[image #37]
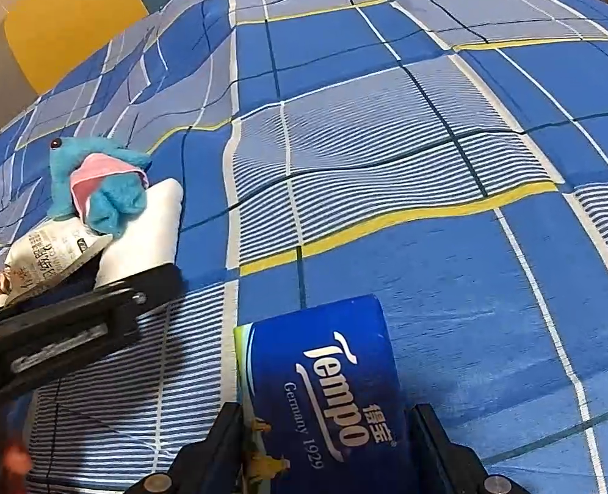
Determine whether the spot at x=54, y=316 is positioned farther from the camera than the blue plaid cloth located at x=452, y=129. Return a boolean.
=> False
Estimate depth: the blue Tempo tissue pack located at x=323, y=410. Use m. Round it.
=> 0.10 m
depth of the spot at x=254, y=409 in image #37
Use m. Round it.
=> 0.10 m
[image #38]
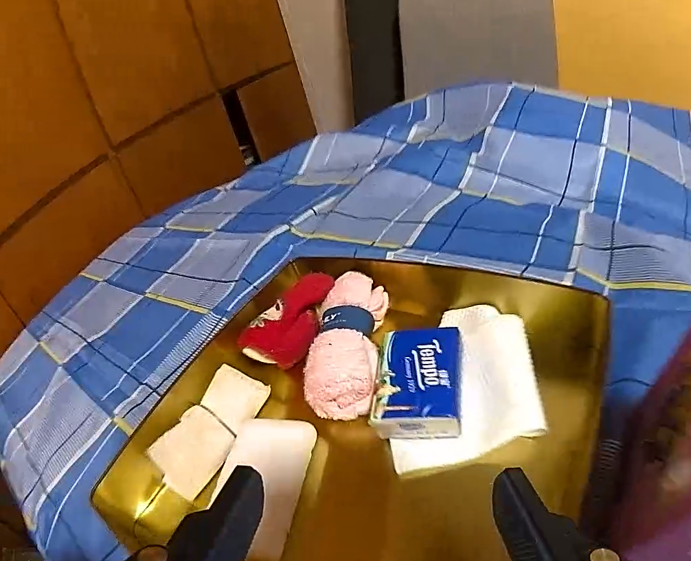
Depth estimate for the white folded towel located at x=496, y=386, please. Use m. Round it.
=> 0.24 m
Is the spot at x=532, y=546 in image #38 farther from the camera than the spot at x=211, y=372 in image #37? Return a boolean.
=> False
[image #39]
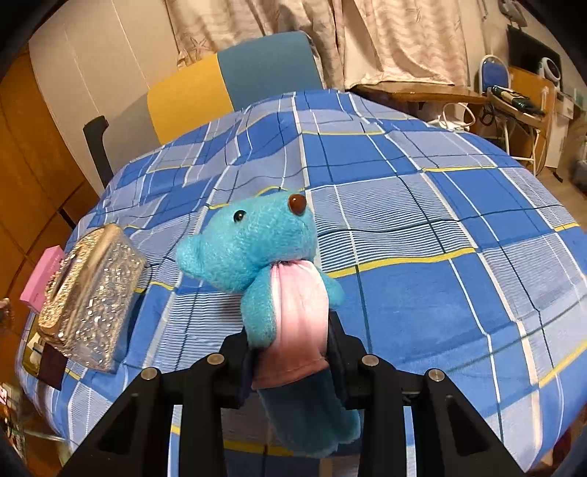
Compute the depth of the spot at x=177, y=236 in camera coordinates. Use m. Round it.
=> 0.32 m
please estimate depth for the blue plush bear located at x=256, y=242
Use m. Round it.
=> 0.10 m
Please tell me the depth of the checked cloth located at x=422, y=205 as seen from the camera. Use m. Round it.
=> 0.23 m
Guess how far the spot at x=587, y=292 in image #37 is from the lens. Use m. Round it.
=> 0.12 m
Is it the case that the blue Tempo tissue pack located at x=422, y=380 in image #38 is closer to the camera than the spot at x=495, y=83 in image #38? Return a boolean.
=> True
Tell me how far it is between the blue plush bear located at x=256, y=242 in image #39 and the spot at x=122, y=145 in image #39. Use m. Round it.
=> 1.20 m
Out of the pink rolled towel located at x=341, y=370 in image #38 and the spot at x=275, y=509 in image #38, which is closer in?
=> The spot at x=275, y=509 in image #38
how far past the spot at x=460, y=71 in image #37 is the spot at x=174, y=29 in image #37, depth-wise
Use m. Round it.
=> 0.22 m
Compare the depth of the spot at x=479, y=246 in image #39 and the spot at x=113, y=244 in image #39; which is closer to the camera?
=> The spot at x=479, y=246 in image #39
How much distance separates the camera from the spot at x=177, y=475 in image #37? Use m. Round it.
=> 0.07 m
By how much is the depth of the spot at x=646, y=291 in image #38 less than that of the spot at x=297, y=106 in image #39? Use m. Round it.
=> 0.19 m
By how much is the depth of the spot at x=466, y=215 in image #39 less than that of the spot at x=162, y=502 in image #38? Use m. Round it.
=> 0.05 m
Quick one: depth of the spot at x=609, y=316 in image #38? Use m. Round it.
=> 0.22 m
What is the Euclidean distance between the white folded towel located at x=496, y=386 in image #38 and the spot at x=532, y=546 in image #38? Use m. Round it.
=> 0.18 m
